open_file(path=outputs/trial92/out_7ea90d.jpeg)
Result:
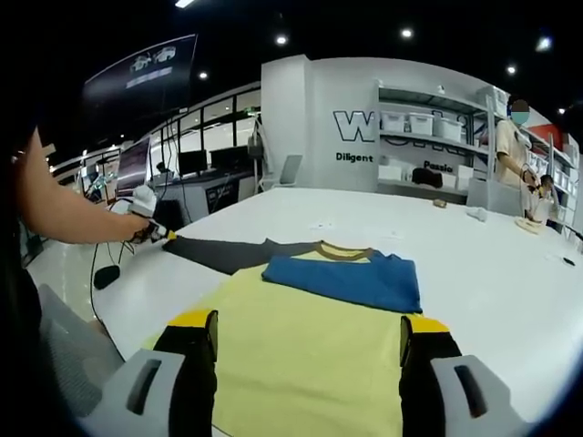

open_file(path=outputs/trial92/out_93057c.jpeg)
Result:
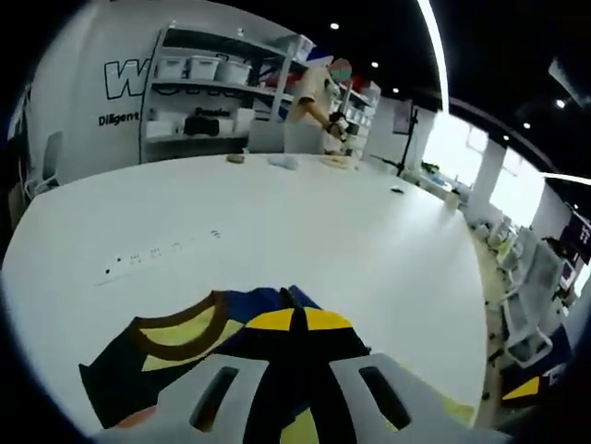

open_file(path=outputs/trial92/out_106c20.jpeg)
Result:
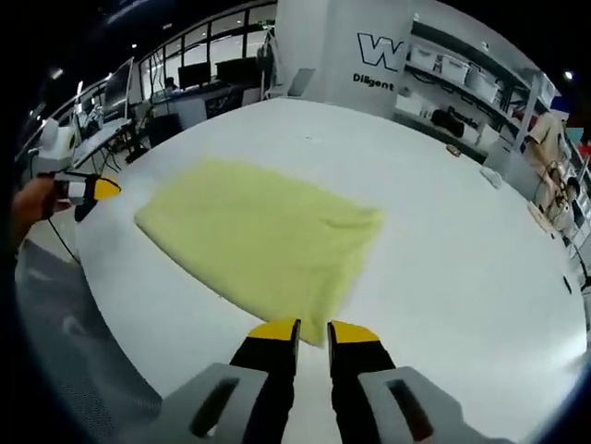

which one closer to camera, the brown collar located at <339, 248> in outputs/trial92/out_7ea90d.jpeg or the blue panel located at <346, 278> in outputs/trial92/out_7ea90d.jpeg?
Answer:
The blue panel
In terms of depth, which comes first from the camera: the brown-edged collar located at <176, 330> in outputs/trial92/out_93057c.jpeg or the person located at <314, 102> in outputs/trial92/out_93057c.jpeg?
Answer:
The brown-edged collar
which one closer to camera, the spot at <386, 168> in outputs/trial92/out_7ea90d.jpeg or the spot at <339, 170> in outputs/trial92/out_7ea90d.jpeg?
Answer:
The spot at <386, 168> in outputs/trial92/out_7ea90d.jpeg
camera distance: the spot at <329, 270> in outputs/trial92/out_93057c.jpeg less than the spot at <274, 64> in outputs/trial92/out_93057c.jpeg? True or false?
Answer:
True
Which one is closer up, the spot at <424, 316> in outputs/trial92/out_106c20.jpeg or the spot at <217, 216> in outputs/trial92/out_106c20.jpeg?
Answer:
The spot at <424, 316> in outputs/trial92/out_106c20.jpeg
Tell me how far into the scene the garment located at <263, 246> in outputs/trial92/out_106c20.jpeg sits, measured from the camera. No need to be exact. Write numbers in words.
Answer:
Twenty-four centimetres
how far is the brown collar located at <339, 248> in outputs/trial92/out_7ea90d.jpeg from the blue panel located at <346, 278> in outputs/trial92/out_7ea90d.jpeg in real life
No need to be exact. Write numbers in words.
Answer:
Twelve centimetres
